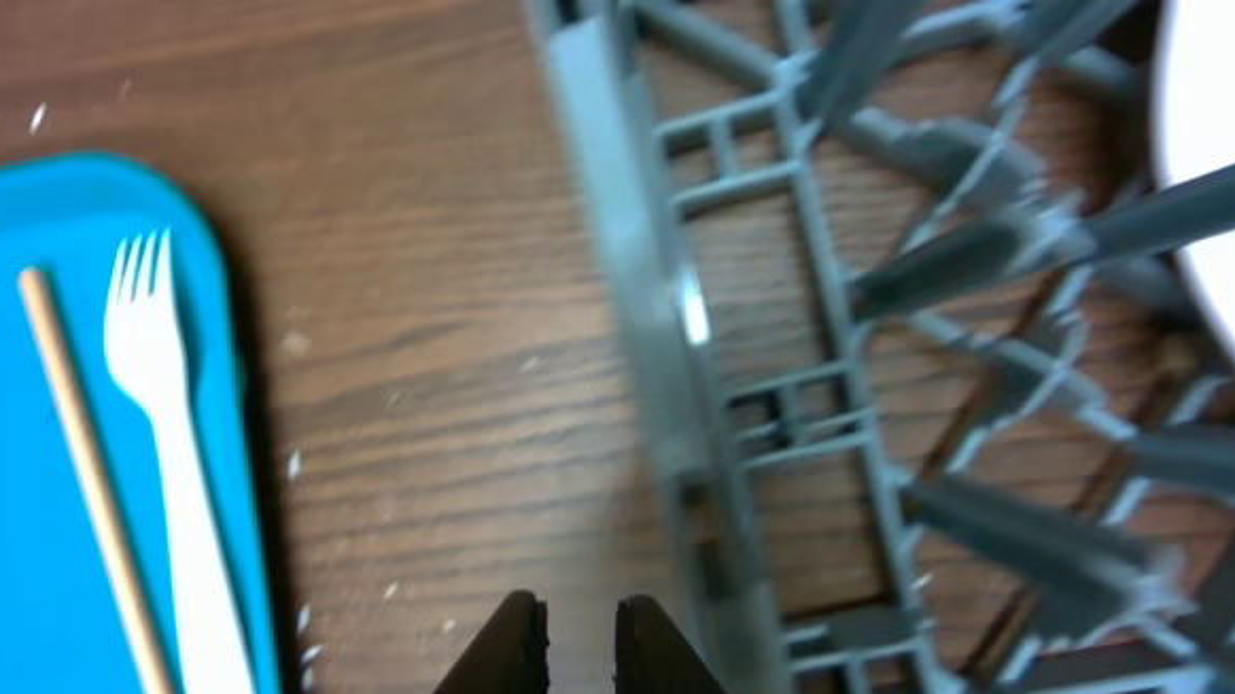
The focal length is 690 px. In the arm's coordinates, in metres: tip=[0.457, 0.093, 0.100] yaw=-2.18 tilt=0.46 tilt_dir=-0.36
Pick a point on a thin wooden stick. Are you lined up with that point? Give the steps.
Thin wooden stick: at (100, 499)
Where the gripper would land: (622, 506)
Offset right in the picture ~ -0.165 m
Offset up in the picture ~ -0.003 m
Picture right, in the arm's axes = (cos(yaw), sin(yaw)) = (cos(-2.18), sin(-2.18)) = (-0.572, -0.820)
Picture up, in the arm's axes = (-sin(yaw), cos(yaw)) = (0.820, -0.572)
Move = offset right * picture right + offset up * picture up = -0.165 * (-0.572, -0.820) + (-0.003) * (0.820, -0.572) = (0.092, 0.137) m
New position = tip + move = (0.457, 0.093) + (0.092, 0.137) = (0.549, 0.230) m
Distance to move = sqrt(0.092**2 + 0.137**2) = 0.165 m
Lined up (within 0.02 m)? 0.165 >= 0.02, so no
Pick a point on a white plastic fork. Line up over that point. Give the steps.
White plastic fork: at (143, 338)
Where the gripper would land: (622, 506)
Offset right in the picture ~ -0.146 m
Offset up in the picture ~ 0.048 m
Picture right, in the arm's axes = (cos(yaw), sin(yaw)) = (cos(-2.18), sin(-2.18)) = (-0.572, -0.820)
Picture up, in the arm's axes = (-sin(yaw), cos(yaw)) = (0.820, -0.572)
Move = offset right * picture right + offset up * picture up = -0.146 * (-0.572, -0.820) + 0.048 * (0.820, -0.572) = (0.123, 0.092) m
New position = tip + move = (0.457, 0.093) + (0.123, 0.092) = (0.580, 0.185) m
Distance to move = sqrt(0.123**2 + 0.092**2) = 0.154 m
Lined up before moving (within 0.02 m)? 0.154 >= 0.02, so no
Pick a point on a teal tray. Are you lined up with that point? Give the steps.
Teal tray: at (20, 675)
Where the gripper would land: (622, 506)
Offset right in the picture ~ -0.196 m
Offset up in the picture ~ -0.063 m
Picture right, in the arm's axes = (cos(yaw), sin(yaw)) = (cos(-2.18), sin(-2.18)) = (-0.572, -0.820)
Picture up, in the arm's axes = (-sin(yaw), cos(yaw)) = (0.820, -0.572)
Move = offset right * picture right + offset up * picture up = -0.196 * (-0.572, -0.820) + (-0.063) * (0.820, -0.572) = (0.060, 0.197) m
New position = tip + move = (0.457, 0.093) + (0.060, 0.197) = (0.517, 0.290) m
Distance to move = sqrt(0.060**2 + 0.197**2) = 0.206 m
Lined up (within 0.02 m)? 0.206 >= 0.02, so no
